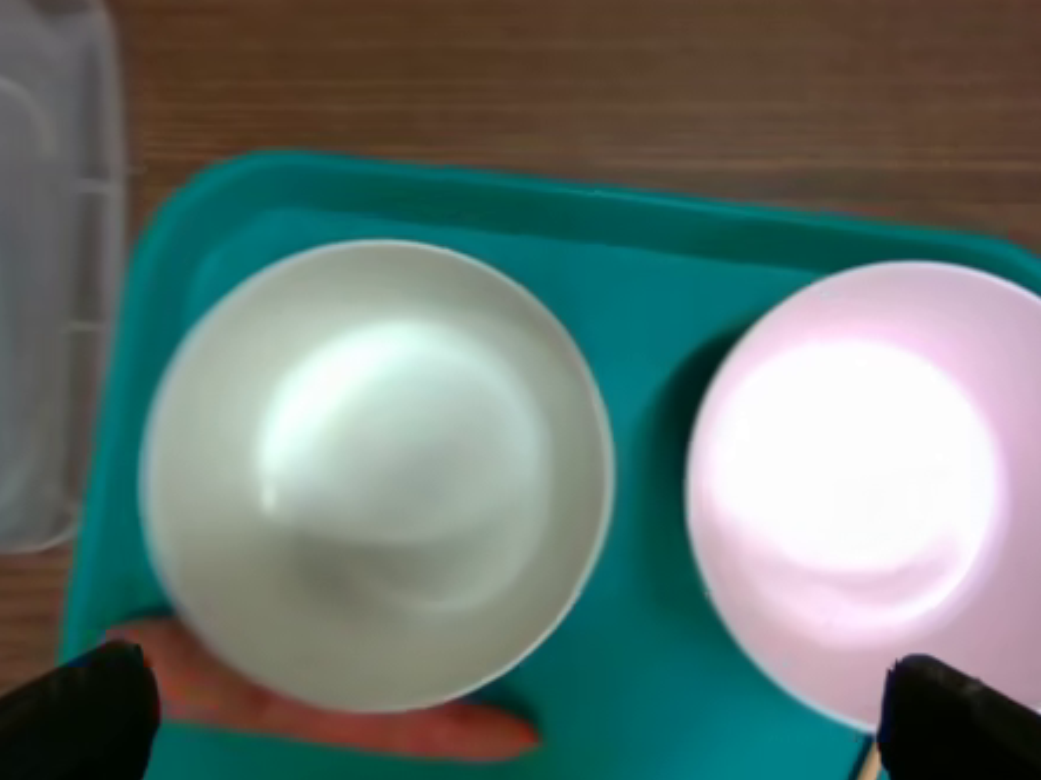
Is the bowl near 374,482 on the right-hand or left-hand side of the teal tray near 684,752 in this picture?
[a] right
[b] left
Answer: b
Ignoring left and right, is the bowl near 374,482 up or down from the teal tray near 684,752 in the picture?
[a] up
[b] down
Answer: a
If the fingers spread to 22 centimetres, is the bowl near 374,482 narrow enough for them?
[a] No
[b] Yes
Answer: b
